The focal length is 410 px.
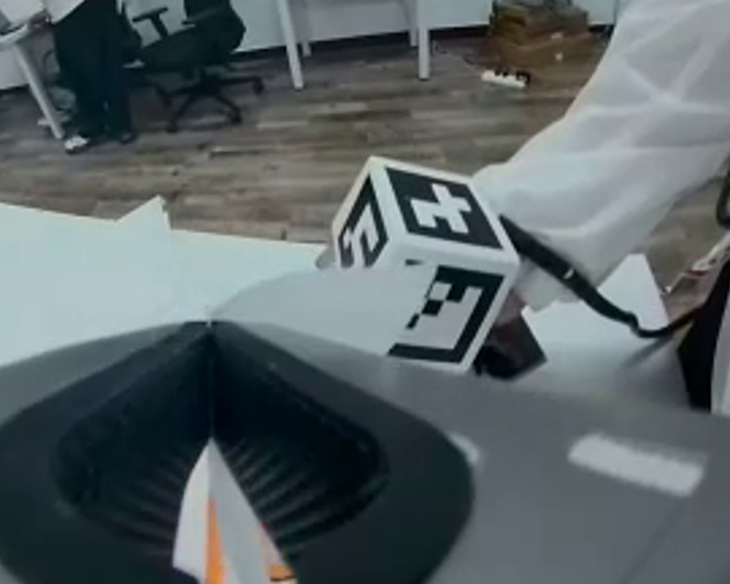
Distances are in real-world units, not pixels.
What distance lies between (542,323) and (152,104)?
2.265 m

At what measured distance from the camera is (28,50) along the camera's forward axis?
51.19 inches

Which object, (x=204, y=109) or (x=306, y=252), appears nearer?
(x=306, y=252)

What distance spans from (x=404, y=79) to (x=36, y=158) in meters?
2.063

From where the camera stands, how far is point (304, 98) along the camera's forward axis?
1852mm

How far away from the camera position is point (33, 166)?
1578 millimetres

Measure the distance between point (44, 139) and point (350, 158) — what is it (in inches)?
71.76

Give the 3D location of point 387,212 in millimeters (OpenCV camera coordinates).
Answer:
(10, -31, 168)

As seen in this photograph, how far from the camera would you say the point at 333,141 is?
5.360ft

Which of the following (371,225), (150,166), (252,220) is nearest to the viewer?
(371,225)

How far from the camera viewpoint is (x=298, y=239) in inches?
52.62

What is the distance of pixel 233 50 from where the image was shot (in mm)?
1640

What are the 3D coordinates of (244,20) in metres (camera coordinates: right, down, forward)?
(-0.620, -1.563, 1.922)

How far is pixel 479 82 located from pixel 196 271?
6.204ft

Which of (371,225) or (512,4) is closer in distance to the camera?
(371,225)

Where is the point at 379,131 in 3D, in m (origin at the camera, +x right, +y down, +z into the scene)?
(0.090, -0.658, 1.664)

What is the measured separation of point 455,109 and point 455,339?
1.776 m

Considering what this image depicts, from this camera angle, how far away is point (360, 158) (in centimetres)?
156.8

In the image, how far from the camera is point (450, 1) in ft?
6.478

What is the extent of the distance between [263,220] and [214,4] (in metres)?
1.140

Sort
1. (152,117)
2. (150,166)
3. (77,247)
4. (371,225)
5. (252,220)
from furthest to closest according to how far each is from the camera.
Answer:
(152,117) > (150,166) > (252,220) > (77,247) > (371,225)

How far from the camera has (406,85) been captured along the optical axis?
187.7 centimetres

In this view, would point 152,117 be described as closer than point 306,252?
No
